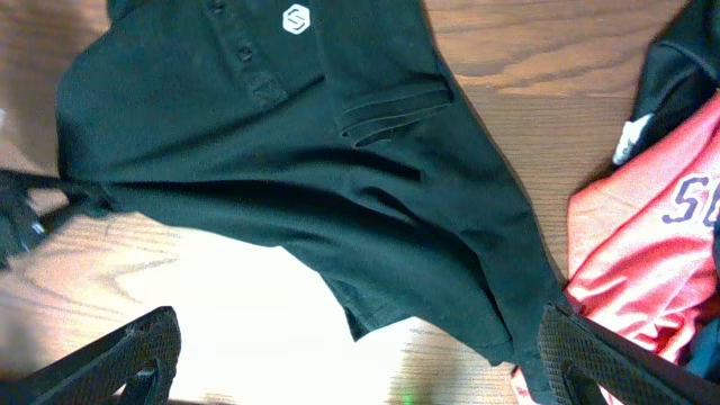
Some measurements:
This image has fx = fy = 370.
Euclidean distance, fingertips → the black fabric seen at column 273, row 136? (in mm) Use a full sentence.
The Euclidean distance from the gripper fingertips to the black fabric seen at column 273, row 136 is 284 millimetres.
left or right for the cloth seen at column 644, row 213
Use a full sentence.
Compared with the jaws, the cloth seen at column 644, row 213 is off to the right.
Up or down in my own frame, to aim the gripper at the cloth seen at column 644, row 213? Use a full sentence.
For pointing at the cloth seen at column 644, row 213, the required vertical shift in the gripper's frame is down.
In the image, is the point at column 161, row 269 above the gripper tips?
Yes.
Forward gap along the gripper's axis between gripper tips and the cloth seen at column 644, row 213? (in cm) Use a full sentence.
The fingertips would draw level with the cloth seen at column 644, row 213 after a forward move of 21.5 centimetres.
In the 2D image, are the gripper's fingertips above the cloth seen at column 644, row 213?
No.
